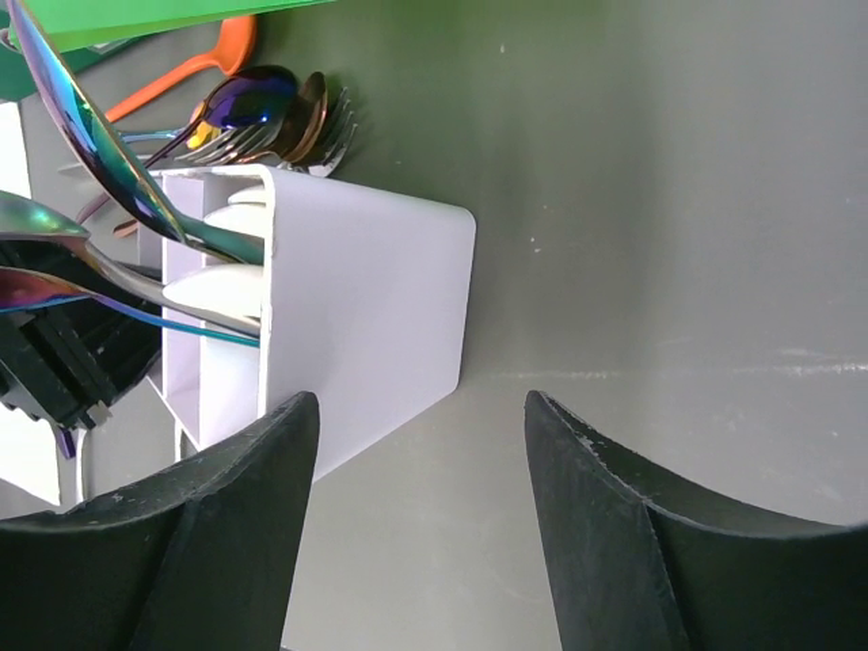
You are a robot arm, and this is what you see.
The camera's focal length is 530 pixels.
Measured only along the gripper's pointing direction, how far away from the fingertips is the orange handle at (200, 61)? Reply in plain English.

The gripper's remaining advance to be level with the orange handle at (200, 61) is 22.9 cm.

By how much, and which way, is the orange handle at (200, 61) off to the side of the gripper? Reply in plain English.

I need to move sideways to line up with the orange handle at (200, 61), and the move is 12.8 cm left.

